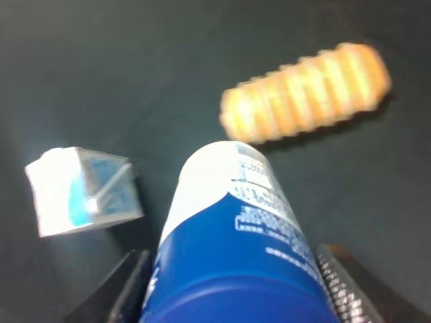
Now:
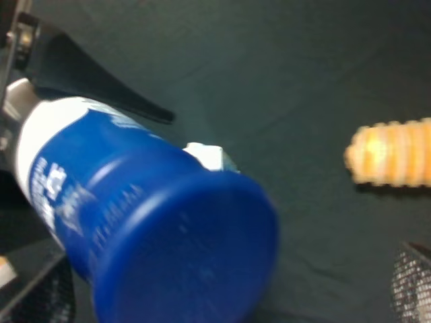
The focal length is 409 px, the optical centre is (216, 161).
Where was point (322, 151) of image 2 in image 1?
[204, 124]
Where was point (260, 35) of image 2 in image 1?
[119, 25]
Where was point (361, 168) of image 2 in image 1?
[236, 132]
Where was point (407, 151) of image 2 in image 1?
[270, 104]
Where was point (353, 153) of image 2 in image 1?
[225, 119]
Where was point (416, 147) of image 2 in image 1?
[278, 97]
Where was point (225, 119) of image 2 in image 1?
[106, 117]
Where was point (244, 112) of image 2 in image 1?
[122, 105]
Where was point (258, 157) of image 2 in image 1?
[147, 147]
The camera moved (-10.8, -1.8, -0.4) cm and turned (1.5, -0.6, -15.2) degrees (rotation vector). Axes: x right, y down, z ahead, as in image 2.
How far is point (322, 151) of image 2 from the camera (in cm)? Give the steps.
In image 1: (204, 124)
Lens distortion: small
Corrected for the turn = (204, 124) rotated by (-1.5, 0.6, 15.2) degrees = (217, 133)
Disparity in x = 217 - 322 = -105 px
Pixels from centre = 217 - 216 = 1 px
Depth = (focal length * move right - pixels from centre * move ahead) / disparity = (409 * (-10.8) - 1 * (-0.4)) / (-105) = (-4417.2 - (-0.4)) / (-105) = -4416.8 / (-105) = 42.1 cm
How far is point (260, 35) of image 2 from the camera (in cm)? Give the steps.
In image 1: (119, 25)
Lens distortion: small
Corrected for the turn = (119, 25) rotated by (-1.5, 0.6, 15.2) degrees = (161, 17)
Disparity in x = 161 - 260 = -99 px
Pixels from centre = 161 - 216 = -55 px
Depth = (focal length * move right - pixels from centre * move ahead) / disparity = (409 * (-10.8) - (-55) * (-0.4)) / (-99) = (-4417.2 - 22) / (-99) = -4439.2 / (-99) = 44.8 cm
